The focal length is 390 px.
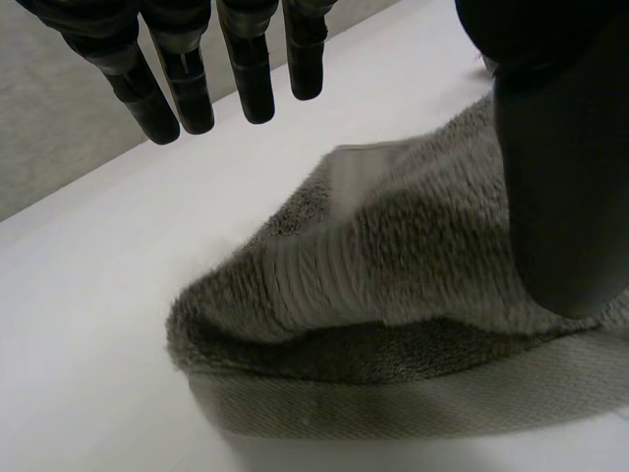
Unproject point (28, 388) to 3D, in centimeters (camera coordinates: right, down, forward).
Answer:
(-18.3, 9.5, 24.3)

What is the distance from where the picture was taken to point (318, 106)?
0.44 metres

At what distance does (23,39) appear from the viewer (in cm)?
51.2

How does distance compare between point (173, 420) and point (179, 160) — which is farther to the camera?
point (179, 160)

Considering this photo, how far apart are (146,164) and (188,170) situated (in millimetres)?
110

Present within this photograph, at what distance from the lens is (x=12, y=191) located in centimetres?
55.4

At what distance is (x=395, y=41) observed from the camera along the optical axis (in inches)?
21.56

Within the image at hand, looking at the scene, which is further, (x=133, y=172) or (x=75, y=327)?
(x=133, y=172)

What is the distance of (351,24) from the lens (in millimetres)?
790

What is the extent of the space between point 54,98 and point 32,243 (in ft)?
0.86

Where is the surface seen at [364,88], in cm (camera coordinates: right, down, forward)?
(5.4, -16.8, 43.1)

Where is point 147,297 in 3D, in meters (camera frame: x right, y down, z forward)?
(-0.122, 0.043, 0.281)

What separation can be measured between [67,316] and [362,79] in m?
0.39

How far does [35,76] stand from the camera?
1.740ft

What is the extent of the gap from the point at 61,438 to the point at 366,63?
1.634 feet

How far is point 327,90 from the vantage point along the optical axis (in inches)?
18.45

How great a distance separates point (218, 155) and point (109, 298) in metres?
0.20

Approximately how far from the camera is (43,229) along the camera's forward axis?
0.43m

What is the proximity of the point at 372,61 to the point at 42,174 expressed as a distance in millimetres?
504

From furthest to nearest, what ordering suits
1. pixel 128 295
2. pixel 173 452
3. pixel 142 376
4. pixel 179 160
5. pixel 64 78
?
pixel 64 78, pixel 179 160, pixel 128 295, pixel 142 376, pixel 173 452

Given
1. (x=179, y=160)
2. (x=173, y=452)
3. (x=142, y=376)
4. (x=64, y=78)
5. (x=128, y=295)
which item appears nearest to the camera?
(x=173, y=452)

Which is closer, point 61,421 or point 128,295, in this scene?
point 61,421

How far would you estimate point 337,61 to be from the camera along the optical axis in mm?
575
